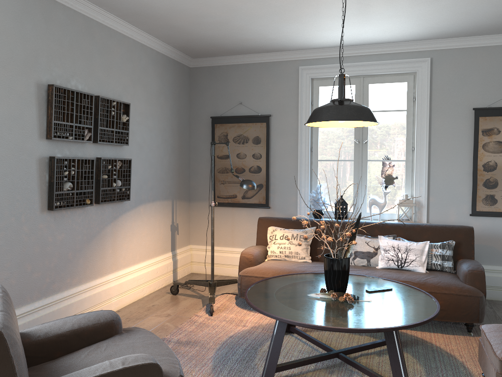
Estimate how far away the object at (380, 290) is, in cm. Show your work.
Opposite edges: (365, 291), (392, 290)
True span ≈ 19.7 cm
Span in pixels = √((392 - 365)² + (291 - 290)²) = 27 px
Focal length ≈ 430 px
Depth = focal length · true span / span in pixels = 430 · 19.7 / 27 = 313.7 cm
